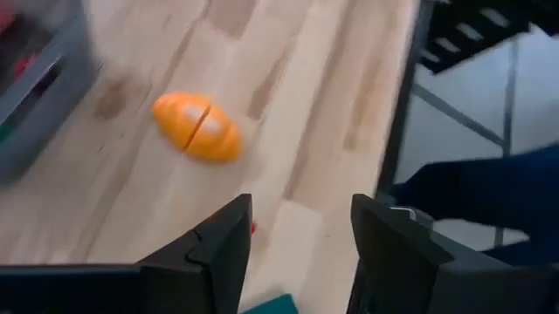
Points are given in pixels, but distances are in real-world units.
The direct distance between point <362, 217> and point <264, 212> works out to 15.9cm.
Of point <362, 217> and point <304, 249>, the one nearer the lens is point <362, 217>.
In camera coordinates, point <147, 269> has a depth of 3.5cm.
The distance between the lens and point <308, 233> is 25.8cm.
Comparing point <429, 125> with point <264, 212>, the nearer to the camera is point <264, 212>.
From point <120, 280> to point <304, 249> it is 23.3cm.
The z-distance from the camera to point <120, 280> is 3.4cm.
